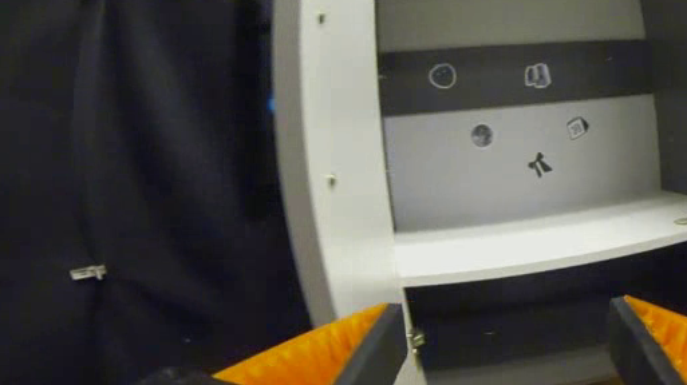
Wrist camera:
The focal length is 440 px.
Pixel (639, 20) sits 59cm from the camera.
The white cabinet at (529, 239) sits 54cm from the camera.
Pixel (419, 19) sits 68cm from the camera.
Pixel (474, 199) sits 73cm from the camera.
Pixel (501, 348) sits 58cm from the camera.
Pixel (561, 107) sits 66cm from the camera.
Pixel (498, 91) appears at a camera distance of 67cm.
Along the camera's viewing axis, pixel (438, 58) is 68cm out.
